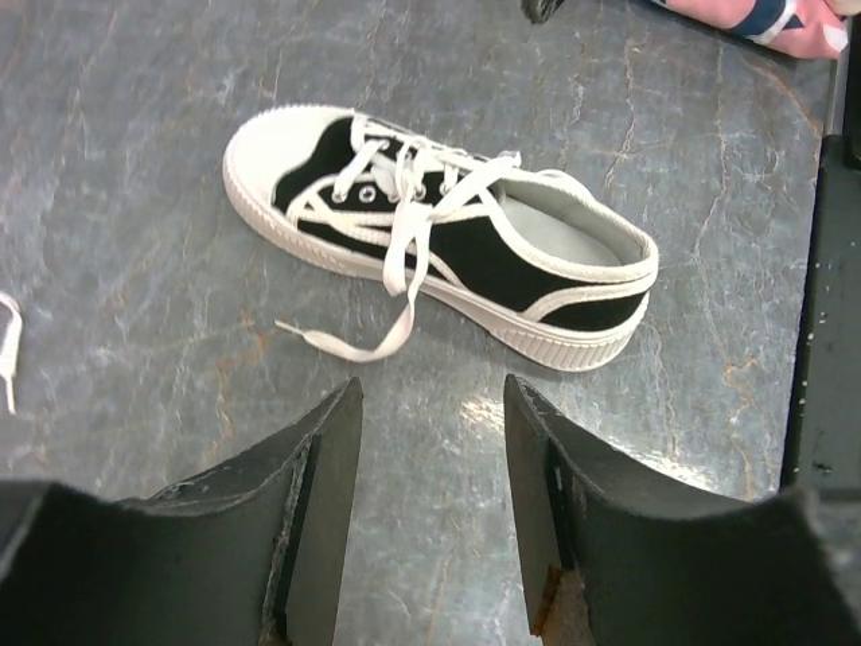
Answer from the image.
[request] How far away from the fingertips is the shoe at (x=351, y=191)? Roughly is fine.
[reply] 15 centimeters
